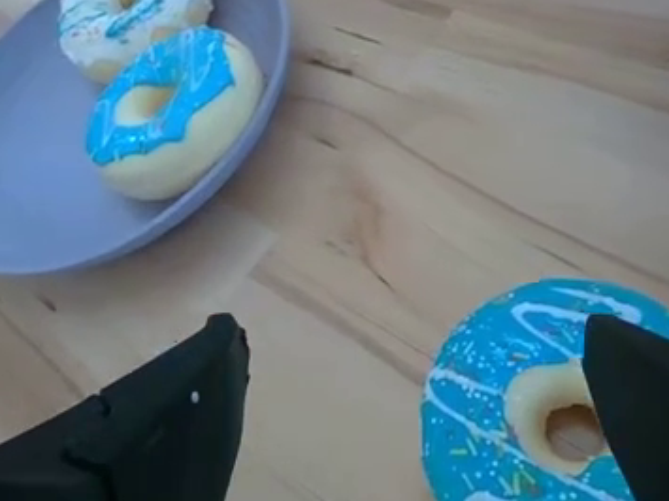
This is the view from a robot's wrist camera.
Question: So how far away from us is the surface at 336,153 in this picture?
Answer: 0.257 metres.

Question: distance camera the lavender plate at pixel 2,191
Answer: 0.305 metres.

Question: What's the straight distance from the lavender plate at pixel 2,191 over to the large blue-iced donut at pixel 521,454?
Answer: 0.271 metres.

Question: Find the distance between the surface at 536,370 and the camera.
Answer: 0.162 metres.

